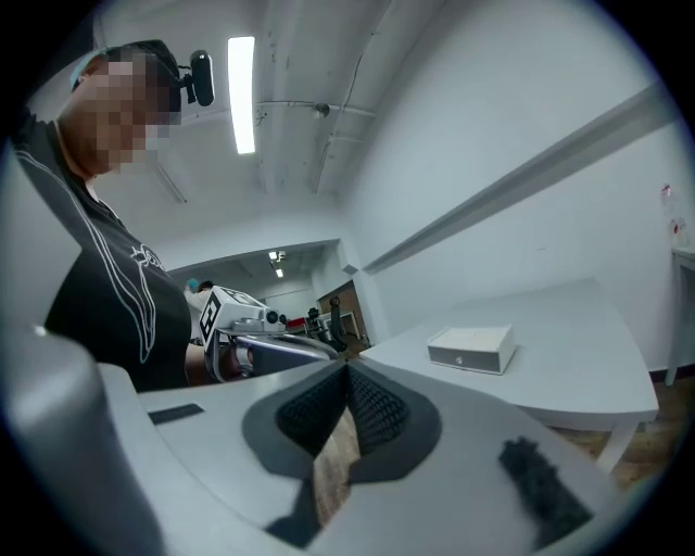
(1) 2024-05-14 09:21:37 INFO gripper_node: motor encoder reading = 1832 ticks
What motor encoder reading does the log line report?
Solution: The log line reports a motor encoder reading of 1832 ticks.
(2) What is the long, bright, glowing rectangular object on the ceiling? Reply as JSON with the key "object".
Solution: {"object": "ceiling light"}
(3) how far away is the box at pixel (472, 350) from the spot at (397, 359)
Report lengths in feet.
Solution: 1.0
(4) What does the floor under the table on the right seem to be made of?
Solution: The floor seems to be made of wood or a wood-look material.
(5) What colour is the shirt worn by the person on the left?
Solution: Black with white markings
